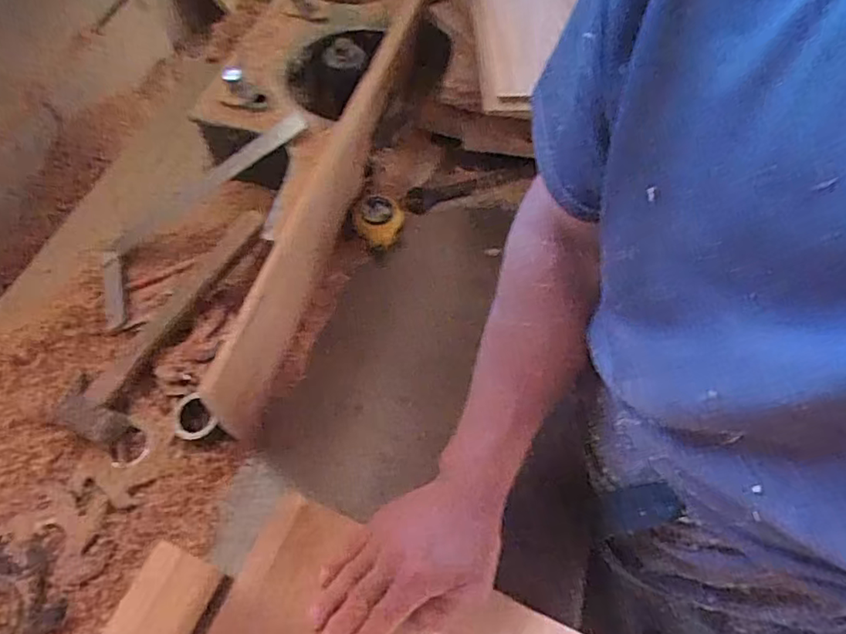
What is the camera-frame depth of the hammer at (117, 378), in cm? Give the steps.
Edges: (264, 215), (62, 425)
True span across the view ~ 30.9 cm
Apparent span = sqrt((264 - 62)**2 + (425 - 215)**2) = 291 px
Focal length ~ 580 px
Depth = focal length * true span / apparent span = 580 * 30.9 / 291 = 61.6 cm
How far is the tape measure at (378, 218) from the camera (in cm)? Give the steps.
Edges: (378, 194), (378, 249)
True span across the view ~ 6.6 cm
Apparent span = 249 - 194 = 55 px
Depth = focal length * true span / apparent span = 580 * 6.6 / 55 = 69.6 cm
